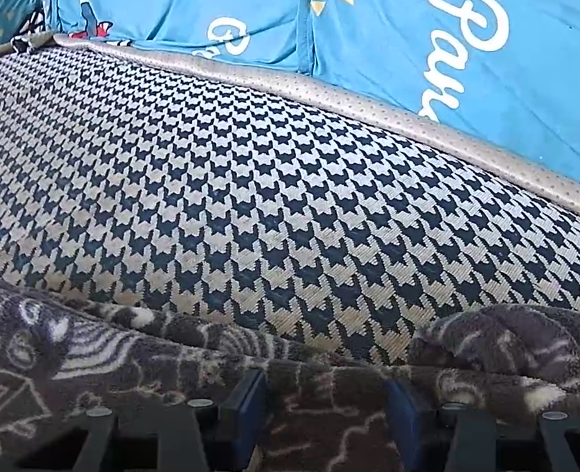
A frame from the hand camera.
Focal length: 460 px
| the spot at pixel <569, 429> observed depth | 7.1 cm. |
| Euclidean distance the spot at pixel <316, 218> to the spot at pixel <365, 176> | 6.3 cm. |
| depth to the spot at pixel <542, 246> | 26.6 cm. |
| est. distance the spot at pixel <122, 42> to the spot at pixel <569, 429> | 72.6 cm. |
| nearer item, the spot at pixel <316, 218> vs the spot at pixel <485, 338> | The spot at pixel <485, 338>. |
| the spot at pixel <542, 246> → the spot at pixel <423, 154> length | 13.1 cm. |
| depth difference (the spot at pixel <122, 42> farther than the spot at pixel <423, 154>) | 27.3 cm. |
